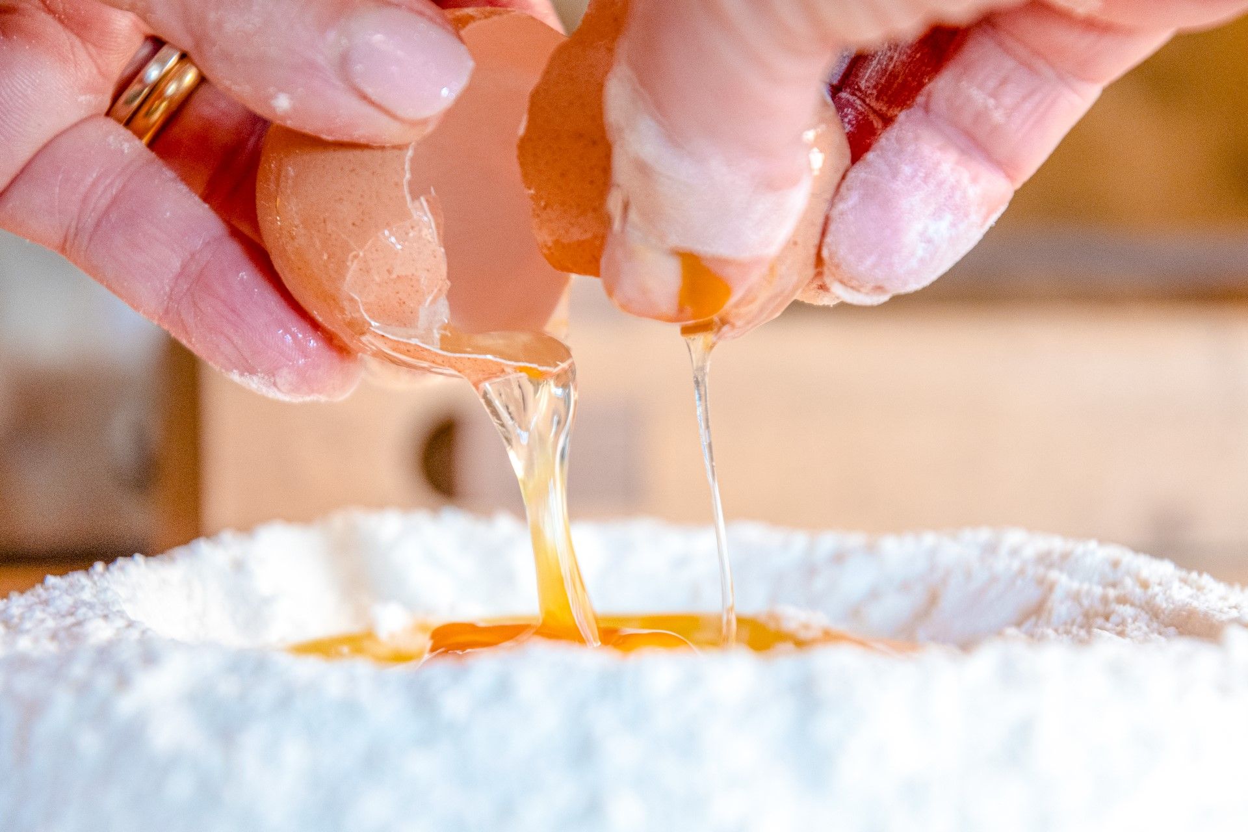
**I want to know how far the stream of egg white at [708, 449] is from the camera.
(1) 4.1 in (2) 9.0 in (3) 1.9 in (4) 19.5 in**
2

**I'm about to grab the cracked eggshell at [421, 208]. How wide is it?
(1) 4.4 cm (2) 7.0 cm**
1

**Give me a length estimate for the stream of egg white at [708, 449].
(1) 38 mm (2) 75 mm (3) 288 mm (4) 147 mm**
1

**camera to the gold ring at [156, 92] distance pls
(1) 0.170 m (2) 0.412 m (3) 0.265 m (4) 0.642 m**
3

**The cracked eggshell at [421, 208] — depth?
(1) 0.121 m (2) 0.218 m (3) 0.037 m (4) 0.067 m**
2

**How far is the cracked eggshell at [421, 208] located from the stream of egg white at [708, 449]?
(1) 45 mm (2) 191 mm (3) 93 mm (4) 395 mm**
1

